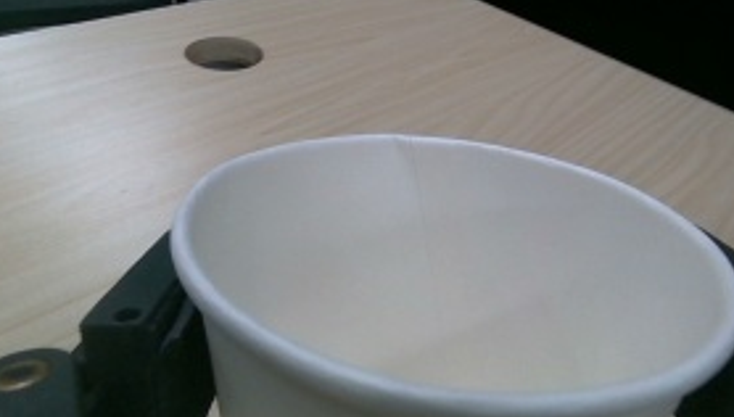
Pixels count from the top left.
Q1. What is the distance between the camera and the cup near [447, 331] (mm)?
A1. Around 100 millimetres

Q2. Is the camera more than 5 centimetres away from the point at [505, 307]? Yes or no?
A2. Yes

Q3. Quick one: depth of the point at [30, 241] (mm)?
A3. Around 223 millimetres

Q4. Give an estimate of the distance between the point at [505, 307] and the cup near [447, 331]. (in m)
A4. Around 0.011 metres

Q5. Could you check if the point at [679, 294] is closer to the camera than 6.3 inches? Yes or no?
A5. Yes

